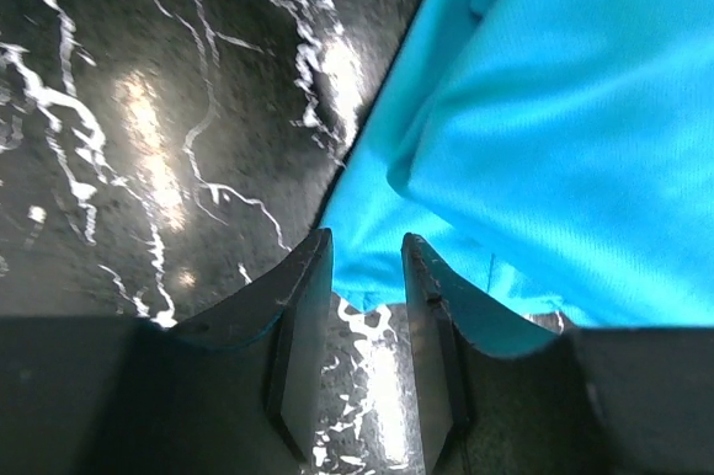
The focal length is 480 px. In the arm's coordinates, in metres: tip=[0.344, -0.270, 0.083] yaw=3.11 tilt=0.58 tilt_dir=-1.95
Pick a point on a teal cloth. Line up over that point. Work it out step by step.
Teal cloth: at (564, 131)
Going straight down, the gripper lands at: (337, 184)
Offset right in the picture ~ 0.076 m
Offset up in the picture ~ 0.030 m
Picture right, in the arm's axes = (cos(yaw), sin(yaw)) = (cos(3.11), sin(3.11)) = (-1.000, 0.032)
Picture up, in the arm's axes = (-sin(yaw), cos(yaw)) = (-0.032, -1.000)
Move = offset right * picture right + offset up * picture up = 0.076 * (-1.000, 0.032) + 0.030 * (-0.032, -1.000) = (-0.077, -0.028) m
New position = tip + move = (0.344, -0.270) + (-0.077, -0.028) = (0.267, -0.298) m
Length of the move = sqrt((-0.077)**2 + (-0.028)**2) = 0.082 m
Lined up already (within 0.02 m)? 0.082 >= 0.02, so no
